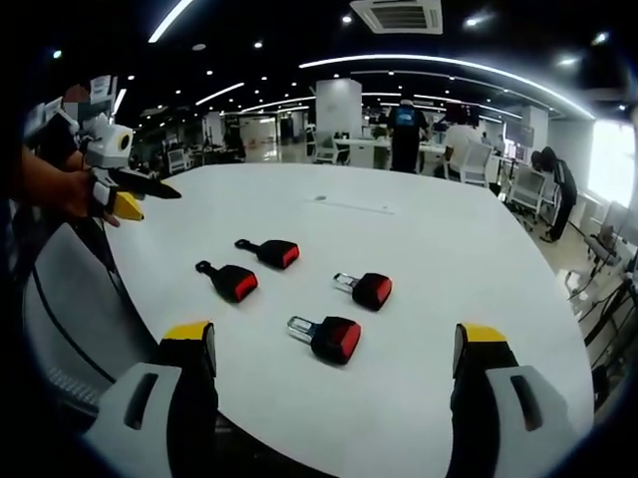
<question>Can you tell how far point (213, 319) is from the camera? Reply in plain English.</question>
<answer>Its depth is about 27.0 cm.</answer>
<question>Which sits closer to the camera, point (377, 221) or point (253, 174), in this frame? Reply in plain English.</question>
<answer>That would be point (377, 221).</answer>
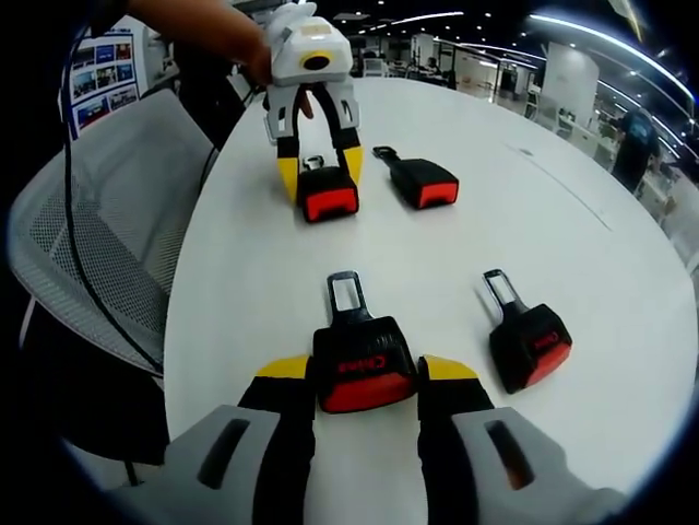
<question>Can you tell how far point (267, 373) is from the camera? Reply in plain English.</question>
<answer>Its depth is about 8.5 cm.</answer>
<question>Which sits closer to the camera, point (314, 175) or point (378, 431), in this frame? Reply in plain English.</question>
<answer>That would be point (378, 431).</answer>
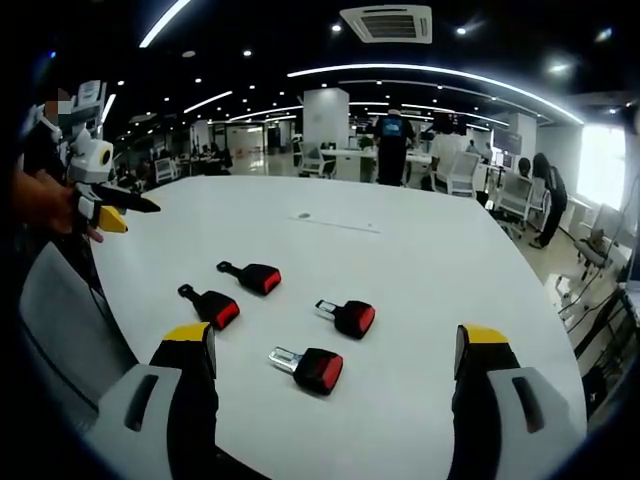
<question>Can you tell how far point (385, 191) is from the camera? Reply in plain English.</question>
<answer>Its depth is about 107.9 cm.</answer>
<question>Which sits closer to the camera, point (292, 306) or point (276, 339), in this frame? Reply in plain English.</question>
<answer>That would be point (276, 339).</answer>
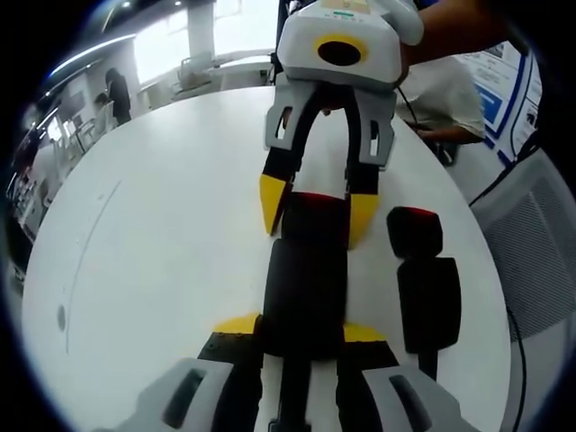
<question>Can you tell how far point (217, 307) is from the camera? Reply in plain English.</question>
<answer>Its depth is about 12.7 cm.</answer>
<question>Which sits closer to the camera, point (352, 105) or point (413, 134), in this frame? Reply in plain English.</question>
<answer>That would be point (352, 105).</answer>
